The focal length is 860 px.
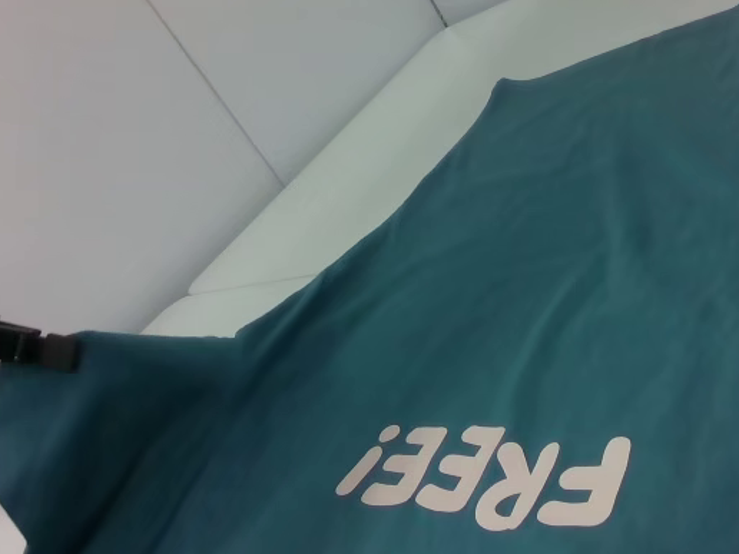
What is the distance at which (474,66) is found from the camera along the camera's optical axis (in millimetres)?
1026

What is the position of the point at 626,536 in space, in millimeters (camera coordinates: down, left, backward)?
(100, -99, -336)

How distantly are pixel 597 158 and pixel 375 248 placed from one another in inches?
7.93

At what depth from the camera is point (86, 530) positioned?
1.896ft

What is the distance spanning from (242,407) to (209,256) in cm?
44.9

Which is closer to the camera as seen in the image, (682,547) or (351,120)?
(682,547)

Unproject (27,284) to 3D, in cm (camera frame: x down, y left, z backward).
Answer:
(0.7, 35.2, -91.6)

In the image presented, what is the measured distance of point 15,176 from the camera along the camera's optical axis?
2.997ft

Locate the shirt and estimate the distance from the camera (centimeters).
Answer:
[536,347], 47.5 centimeters

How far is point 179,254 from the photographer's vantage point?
102.2 centimetres

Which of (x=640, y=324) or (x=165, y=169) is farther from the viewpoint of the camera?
(x=165, y=169)

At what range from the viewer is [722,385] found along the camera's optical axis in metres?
0.37

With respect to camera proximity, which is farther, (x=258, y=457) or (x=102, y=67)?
(x=102, y=67)

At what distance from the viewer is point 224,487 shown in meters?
0.55

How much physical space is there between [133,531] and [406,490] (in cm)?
21.1

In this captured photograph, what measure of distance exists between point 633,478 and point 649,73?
42.4cm

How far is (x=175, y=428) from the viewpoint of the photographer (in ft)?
2.00

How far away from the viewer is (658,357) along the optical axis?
1.338 ft
